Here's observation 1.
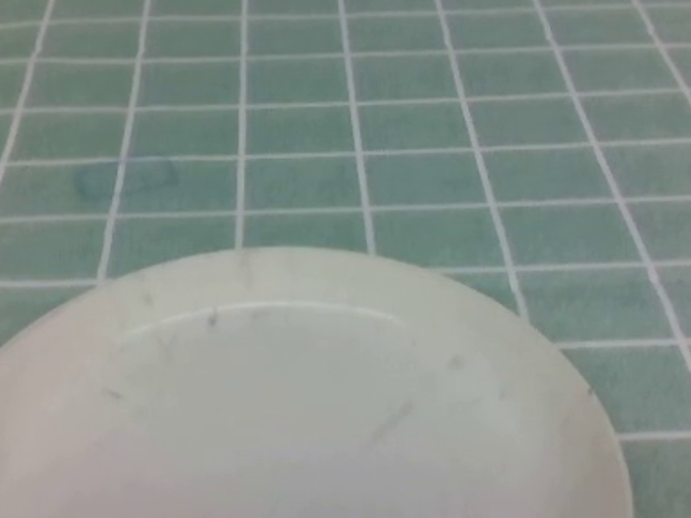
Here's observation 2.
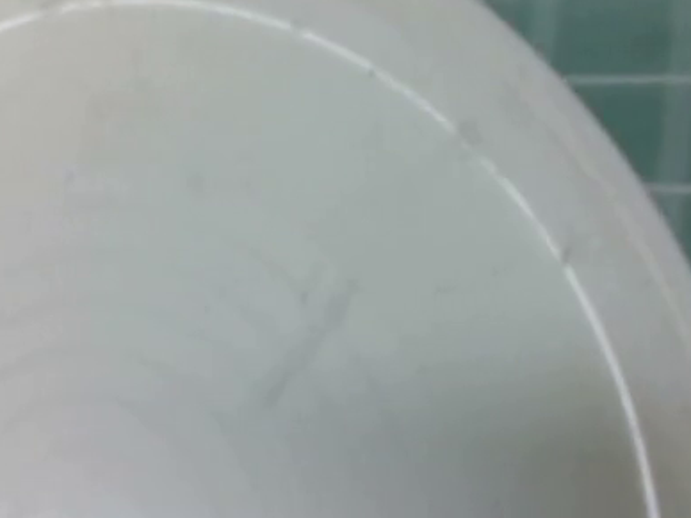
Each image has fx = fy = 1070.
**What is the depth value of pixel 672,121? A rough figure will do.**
0.39 m

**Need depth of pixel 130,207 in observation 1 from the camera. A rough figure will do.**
0.43 m

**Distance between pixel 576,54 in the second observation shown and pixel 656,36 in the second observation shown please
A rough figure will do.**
0.03 m

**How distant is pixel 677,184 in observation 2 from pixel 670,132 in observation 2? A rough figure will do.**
0.02 m

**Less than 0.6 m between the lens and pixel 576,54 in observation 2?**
yes

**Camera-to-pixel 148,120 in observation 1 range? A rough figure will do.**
0.49 m

